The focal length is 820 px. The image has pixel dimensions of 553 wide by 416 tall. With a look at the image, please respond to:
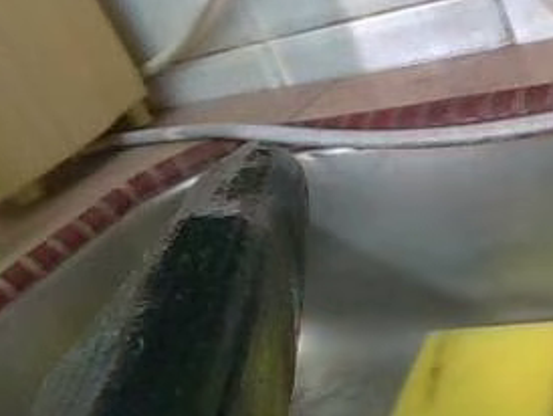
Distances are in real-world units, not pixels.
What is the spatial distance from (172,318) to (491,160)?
0.342 m

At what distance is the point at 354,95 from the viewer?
50.2cm

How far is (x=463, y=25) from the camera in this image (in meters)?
0.463

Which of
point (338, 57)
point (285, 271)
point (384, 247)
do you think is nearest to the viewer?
point (285, 271)

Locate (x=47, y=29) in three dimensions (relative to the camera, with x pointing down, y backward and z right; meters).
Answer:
(-0.126, -0.586, -0.158)

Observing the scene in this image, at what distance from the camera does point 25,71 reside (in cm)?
57.0

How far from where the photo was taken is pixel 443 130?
15.79 inches

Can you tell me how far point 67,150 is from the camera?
586 mm

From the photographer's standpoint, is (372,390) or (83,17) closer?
(372,390)

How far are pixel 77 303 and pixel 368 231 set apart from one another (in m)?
0.177

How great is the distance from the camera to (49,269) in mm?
502

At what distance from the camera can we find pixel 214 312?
6.7 centimetres

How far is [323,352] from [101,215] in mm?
166

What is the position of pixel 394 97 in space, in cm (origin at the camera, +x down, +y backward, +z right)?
(-6.5, -46.7, 6.9)

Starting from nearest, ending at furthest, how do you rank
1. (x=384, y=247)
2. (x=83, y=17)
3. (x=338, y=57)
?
(x=384, y=247) < (x=338, y=57) < (x=83, y=17)

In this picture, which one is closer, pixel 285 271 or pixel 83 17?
pixel 285 271

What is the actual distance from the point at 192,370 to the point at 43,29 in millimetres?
560

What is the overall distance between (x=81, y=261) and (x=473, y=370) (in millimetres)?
241

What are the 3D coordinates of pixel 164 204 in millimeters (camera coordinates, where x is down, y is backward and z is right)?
(-4, -541, -70)

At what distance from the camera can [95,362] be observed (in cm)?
6.5

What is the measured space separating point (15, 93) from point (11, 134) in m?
0.028

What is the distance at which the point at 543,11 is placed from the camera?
425mm
